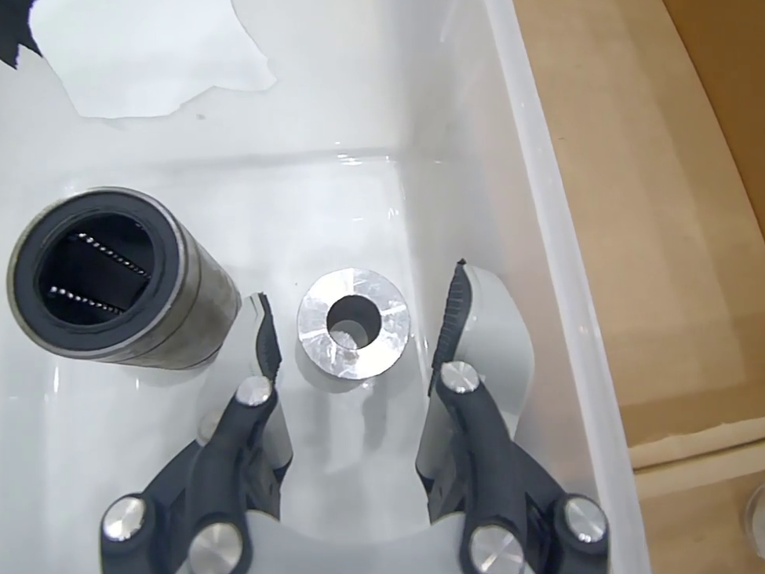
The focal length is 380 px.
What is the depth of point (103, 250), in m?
0.13
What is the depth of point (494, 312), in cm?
10.0
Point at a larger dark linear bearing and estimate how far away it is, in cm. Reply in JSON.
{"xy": [105, 279], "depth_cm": 13.5}
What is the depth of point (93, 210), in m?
0.11
